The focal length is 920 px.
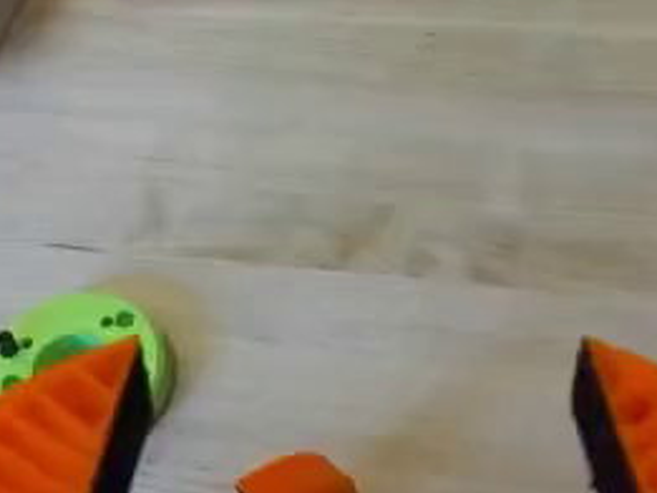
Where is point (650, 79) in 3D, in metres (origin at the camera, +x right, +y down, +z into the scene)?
(0.185, -0.096, 0.534)

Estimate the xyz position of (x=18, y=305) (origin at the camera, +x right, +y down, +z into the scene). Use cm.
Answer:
(-16.3, 3.2, 48.8)

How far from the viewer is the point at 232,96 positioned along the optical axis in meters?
0.559

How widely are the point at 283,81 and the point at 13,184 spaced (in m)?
0.168

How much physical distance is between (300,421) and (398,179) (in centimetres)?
15.2

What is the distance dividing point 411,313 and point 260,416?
0.092m

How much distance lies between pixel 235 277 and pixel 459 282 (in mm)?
117

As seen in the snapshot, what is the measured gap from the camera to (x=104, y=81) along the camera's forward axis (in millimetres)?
577

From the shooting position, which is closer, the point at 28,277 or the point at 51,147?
the point at 28,277

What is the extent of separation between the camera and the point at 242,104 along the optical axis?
555 mm

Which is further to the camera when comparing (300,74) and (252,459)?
(300,74)

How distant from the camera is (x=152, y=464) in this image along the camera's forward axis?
427mm

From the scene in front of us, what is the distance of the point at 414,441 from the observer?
1.382ft

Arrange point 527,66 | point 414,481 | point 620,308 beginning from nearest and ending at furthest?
point 414,481 → point 620,308 → point 527,66

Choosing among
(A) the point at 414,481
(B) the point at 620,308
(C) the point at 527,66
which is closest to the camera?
(A) the point at 414,481

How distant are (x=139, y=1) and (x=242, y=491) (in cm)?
39.6

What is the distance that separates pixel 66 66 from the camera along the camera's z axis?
0.589m

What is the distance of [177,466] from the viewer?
426mm

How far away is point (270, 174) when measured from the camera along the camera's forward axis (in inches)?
20.51

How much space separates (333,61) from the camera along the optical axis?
1.861ft

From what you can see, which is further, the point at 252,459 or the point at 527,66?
the point at 527,66

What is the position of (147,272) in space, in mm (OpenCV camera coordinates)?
(-96, 14, 491)

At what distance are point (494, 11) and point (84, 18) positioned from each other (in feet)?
0.864
